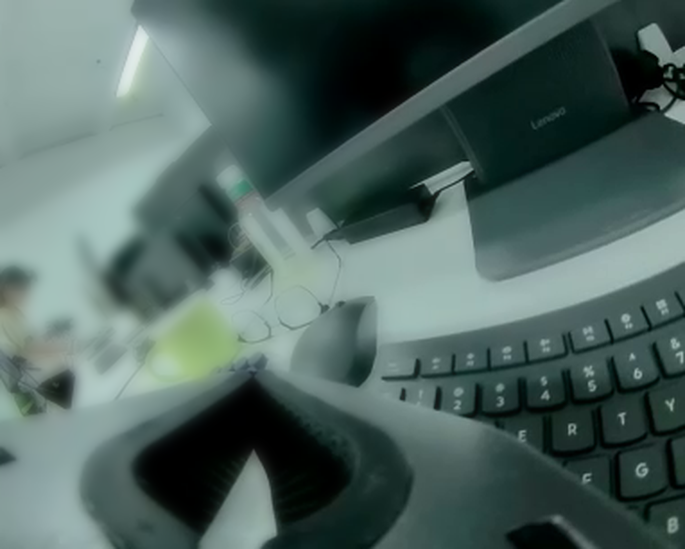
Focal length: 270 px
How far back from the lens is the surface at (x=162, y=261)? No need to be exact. 0.85 m
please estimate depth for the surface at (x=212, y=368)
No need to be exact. 0.29 m
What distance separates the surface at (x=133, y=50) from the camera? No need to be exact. 1.48 m
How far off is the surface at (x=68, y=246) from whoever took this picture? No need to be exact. 2.03 m
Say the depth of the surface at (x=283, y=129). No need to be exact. 0.21 m
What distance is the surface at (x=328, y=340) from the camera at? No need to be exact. 0.21 m
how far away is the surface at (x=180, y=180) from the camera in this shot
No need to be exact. 0.83 m
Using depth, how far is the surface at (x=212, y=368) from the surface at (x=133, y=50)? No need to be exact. 3.02 m
